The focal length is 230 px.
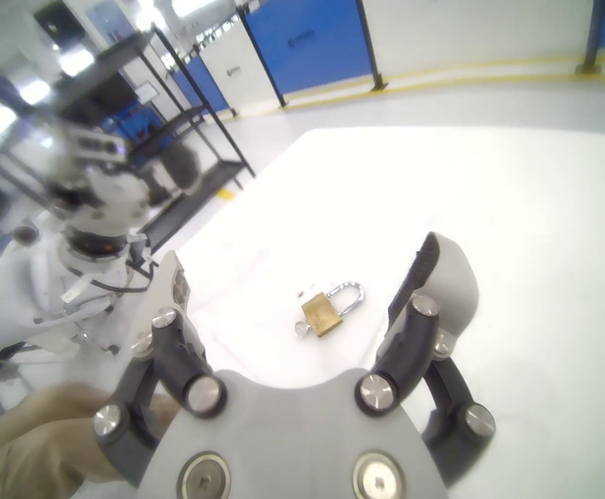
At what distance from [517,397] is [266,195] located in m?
0.498

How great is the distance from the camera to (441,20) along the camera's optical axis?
4.717 feet

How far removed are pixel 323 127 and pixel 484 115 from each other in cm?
127.1

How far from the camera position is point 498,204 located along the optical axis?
26.6 cm

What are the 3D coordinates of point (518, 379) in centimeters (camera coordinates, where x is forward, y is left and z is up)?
(16.6, -17.6, -11.2)

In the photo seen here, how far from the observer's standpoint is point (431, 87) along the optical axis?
167.5cm

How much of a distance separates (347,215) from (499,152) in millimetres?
238

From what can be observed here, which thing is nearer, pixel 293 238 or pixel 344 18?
pixel 293 238

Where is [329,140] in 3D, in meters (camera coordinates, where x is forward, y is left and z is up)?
(0.570, -0.078, 0.251)

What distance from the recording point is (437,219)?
11.44 inches

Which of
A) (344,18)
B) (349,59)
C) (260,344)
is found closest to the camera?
(260,344)

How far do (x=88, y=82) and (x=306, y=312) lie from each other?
1.329 metres

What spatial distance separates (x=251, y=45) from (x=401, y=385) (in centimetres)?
338.2

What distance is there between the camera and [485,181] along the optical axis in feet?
0.965

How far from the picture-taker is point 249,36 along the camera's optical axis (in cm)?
243.4

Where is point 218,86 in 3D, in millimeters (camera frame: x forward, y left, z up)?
(3327, 1204, 2314)

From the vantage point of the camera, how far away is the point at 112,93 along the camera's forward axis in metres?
2.490

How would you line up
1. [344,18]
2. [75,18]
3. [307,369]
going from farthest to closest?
[75,18] → [344,18] → [307,369]

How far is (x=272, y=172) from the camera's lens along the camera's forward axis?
593 mm

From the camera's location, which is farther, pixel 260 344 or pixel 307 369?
pixel 260 344

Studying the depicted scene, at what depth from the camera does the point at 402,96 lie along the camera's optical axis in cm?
179.0

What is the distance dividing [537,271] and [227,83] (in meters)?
3.968
